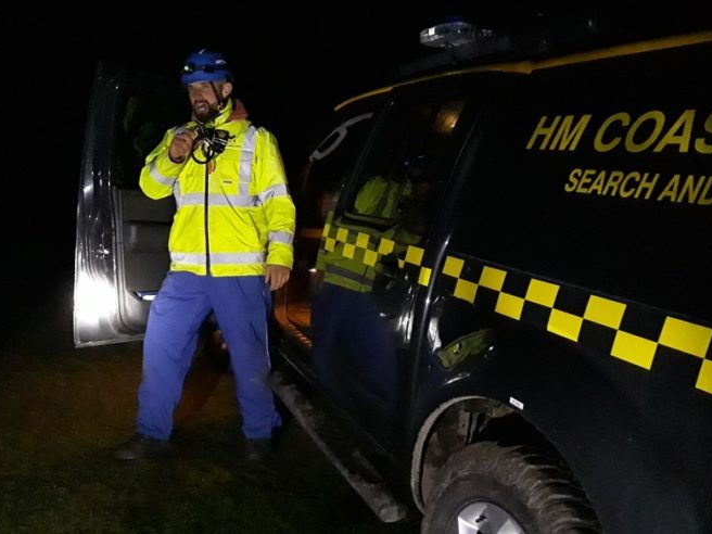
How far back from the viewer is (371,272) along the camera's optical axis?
2496mm

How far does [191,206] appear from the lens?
3.03m

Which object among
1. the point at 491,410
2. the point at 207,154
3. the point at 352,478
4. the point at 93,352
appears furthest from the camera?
the point at 93,352

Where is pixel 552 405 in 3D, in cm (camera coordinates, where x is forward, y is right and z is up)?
(161, 49, -34)

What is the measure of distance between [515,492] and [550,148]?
94 centimetres

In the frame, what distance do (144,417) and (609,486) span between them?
2413 mm

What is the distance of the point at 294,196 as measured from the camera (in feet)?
12.9

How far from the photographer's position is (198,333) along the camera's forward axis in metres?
3.32

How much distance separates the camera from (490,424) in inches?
84.9

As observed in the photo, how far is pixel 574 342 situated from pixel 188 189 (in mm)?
2036

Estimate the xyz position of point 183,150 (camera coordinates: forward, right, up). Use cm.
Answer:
(290, -77, 52)

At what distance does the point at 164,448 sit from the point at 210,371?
122cm

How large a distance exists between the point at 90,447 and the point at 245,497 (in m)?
0.92

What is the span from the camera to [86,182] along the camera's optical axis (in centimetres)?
350

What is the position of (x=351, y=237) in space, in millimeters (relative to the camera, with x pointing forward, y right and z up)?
(2744, -21, 126)

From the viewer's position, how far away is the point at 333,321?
2.78 m

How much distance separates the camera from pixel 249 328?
124 inches

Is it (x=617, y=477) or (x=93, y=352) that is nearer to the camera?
(x=617, y=477)

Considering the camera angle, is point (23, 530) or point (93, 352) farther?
point (93, 352)

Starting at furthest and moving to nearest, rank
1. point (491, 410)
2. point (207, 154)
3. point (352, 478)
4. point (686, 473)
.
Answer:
point (207, 154) > point (352, 478) > point (491, 410) > point (686, 473)

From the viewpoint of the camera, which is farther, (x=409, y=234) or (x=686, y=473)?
(x=409, y=234)

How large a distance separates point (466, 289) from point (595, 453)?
2.06ft

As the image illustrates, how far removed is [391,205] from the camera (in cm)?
259
